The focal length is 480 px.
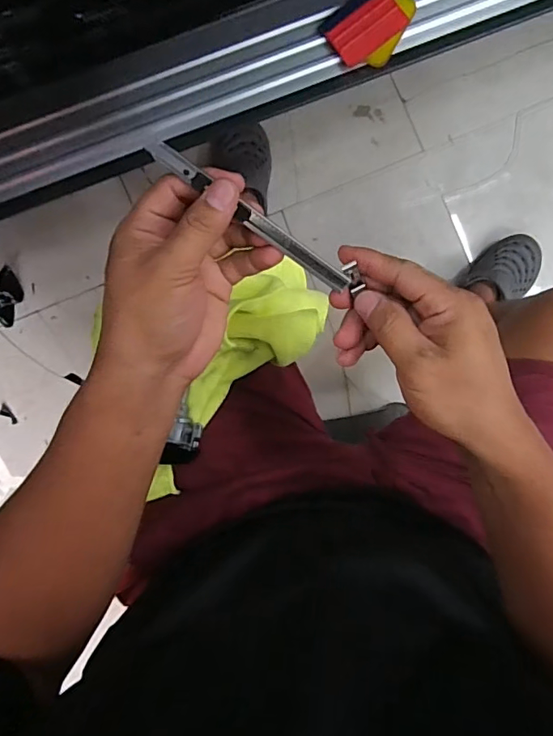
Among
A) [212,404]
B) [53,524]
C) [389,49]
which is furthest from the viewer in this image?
[389,49]

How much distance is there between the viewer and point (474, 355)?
9.90 inches

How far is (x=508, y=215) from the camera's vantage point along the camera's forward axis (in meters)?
0.93

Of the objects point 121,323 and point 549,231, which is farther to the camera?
point 549,231

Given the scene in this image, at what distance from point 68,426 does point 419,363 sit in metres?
0.20

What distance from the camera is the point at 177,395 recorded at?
0.988 ft

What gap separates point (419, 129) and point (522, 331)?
59.7 cm

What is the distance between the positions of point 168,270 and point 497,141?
935 mm

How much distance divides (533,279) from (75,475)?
89.0cm

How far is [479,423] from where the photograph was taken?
259mm

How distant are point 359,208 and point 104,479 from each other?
32.11 inches

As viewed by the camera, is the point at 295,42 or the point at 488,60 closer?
the point at 295,42

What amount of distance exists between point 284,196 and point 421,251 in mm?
311

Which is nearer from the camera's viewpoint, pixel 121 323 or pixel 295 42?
pixel 121 323

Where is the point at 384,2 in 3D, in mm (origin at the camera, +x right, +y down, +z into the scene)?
(139, -468, 576)

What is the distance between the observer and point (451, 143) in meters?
0.92

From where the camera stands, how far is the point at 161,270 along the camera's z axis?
253mm

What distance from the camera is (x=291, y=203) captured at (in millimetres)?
950

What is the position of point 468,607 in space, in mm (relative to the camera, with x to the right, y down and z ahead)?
(131, 162, 322)

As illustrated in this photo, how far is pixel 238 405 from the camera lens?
45.2cm

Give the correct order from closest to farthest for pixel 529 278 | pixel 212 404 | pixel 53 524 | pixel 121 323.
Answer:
pixel 121 323 → pixel 53 524 → pixel 212 404 → pixel 529 278

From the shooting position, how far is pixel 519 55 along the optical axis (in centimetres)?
91.8

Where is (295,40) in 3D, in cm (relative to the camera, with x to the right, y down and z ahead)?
(2.6, -43.1, 60.2)
